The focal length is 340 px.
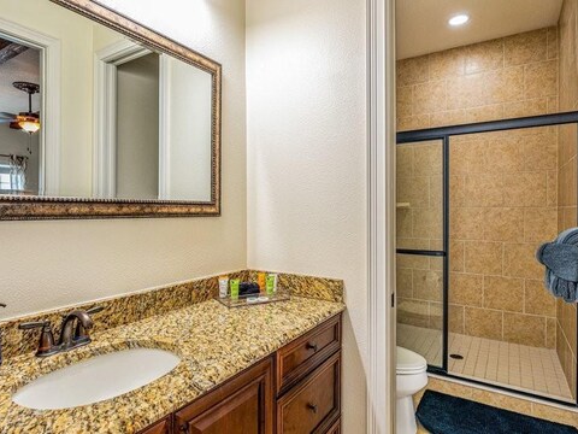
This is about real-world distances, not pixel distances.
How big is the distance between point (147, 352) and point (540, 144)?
10.8ft

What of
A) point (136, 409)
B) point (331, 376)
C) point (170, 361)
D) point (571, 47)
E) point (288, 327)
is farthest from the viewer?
point (571, 47)

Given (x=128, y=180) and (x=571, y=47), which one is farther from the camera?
(x=571, y=47)

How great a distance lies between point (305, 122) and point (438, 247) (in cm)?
186

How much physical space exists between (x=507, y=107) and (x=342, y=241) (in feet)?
7.82

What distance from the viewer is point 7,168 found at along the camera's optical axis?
3.00ft

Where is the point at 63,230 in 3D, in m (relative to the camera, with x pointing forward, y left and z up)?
(1.05, 0.72, -0.04)

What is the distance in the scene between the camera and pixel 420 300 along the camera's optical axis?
2.94 metres

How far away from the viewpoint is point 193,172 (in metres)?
1.52

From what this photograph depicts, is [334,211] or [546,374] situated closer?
[334,211]

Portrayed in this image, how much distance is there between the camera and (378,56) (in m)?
1.48

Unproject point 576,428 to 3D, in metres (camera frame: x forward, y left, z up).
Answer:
(2.12, -1.69, -1.25)

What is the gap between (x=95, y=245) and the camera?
1.14m

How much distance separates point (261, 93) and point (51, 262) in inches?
48.4

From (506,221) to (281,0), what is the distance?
262 cm

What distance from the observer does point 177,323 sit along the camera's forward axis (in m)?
1.22

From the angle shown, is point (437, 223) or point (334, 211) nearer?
point (334, 211)

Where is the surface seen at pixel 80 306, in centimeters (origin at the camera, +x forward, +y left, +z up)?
(106, 68, -29)

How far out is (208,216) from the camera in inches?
62.7

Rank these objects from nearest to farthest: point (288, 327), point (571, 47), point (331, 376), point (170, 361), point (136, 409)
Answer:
1. point (136, 409)
2. point (170, 361)
3. point (288, 327)
4. point (331, 376)
5. point (571, 47)

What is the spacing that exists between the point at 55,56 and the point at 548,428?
3.07m

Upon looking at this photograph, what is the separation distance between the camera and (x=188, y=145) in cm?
149

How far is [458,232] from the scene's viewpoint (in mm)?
3244
